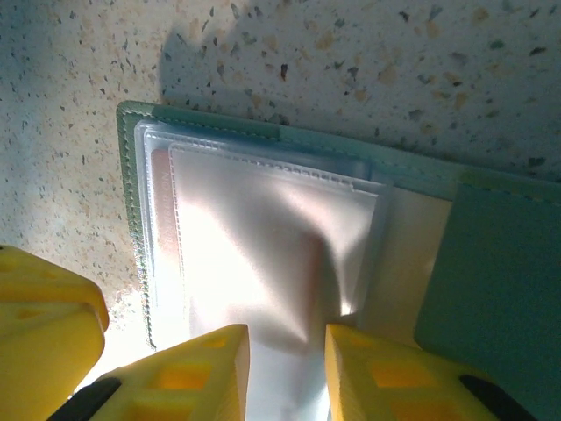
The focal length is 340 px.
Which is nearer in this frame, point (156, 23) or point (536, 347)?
point (536, 347)

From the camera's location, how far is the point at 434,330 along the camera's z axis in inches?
2.95

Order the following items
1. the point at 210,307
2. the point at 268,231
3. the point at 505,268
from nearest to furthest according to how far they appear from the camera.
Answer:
1. the point at 505,268
2. the point at 268,231
3. the point at 210,307

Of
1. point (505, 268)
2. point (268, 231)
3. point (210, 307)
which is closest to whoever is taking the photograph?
point (505, 268)

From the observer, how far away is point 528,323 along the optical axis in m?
0.07

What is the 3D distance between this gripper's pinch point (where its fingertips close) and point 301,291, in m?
0.01

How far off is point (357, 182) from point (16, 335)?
0.250 feet

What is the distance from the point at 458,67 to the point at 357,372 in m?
0.06

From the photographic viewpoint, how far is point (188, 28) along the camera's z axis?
95 mm

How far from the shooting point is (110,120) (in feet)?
0.41

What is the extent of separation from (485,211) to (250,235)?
0.06 m

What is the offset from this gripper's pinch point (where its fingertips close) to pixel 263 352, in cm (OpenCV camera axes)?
(-0.7, 1.0, 1.8)

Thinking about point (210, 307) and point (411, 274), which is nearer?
point (411, 274)

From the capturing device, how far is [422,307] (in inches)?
2.98

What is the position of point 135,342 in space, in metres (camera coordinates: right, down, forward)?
(-0.073, 0.064, 0.171)

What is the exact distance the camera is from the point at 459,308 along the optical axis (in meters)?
0.07

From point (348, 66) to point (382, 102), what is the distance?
0.01 metres

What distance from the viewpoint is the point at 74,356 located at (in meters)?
0.08

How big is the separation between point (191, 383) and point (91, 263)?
0.405ft

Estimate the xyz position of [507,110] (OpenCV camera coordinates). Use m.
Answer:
(0.042, -0.019, 0.063)

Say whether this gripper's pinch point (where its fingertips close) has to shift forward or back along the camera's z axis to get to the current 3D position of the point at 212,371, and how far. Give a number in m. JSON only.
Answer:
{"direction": "back", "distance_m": 0.027}

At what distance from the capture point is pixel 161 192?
115mm

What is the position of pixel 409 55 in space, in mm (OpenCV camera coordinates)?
(26, -32, 68)

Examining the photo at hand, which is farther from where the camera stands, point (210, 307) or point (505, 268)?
point (210, 307)

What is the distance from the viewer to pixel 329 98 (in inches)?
3.14

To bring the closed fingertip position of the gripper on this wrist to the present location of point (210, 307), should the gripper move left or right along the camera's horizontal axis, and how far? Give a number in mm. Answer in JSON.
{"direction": "left", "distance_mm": 26}

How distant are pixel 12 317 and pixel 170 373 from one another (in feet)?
0.12
